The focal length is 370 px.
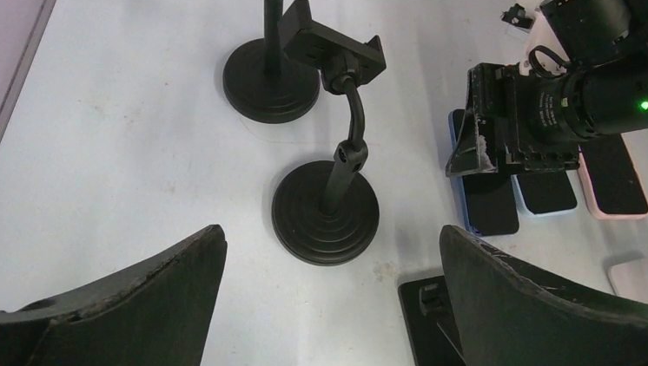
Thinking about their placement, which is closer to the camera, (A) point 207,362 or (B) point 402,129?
(A) point 207,362

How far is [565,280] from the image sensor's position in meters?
0.09

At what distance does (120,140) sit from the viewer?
1.305ft

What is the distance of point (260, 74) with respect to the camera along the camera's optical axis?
1.414 feet

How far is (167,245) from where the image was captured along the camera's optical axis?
364mm

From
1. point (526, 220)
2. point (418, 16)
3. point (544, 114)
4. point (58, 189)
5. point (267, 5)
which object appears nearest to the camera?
point (544, 114)

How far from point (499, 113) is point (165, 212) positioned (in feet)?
1.10

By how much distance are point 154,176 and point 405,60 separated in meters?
0.34

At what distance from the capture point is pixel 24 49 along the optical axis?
1.420 feet

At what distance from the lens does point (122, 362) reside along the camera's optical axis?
79mm

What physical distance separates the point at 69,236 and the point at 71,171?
0.07 m

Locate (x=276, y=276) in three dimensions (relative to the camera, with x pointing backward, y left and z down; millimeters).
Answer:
(-366, 46, 92)

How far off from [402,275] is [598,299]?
0.32m

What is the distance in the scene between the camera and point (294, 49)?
0.22m

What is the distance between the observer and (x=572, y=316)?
64mm

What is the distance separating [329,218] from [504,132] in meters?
0.18

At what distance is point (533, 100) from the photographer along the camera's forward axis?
323 millimetres

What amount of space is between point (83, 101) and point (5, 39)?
120 mm

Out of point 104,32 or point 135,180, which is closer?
point 135,180

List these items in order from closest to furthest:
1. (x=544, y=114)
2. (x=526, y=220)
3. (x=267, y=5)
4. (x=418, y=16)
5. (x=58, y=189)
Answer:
(x=544, y=114) < (x=267, y=5) < (x=58, y=189) < (x=526, y=220) < (x=418, y=16)

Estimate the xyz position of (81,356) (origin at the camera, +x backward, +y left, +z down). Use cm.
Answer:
(-6.6, 4.3, 3.1)

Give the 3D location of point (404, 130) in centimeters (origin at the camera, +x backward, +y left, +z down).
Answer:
(-44.8, -9.7, -6.3)

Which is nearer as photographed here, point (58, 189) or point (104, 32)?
point (58, 189)
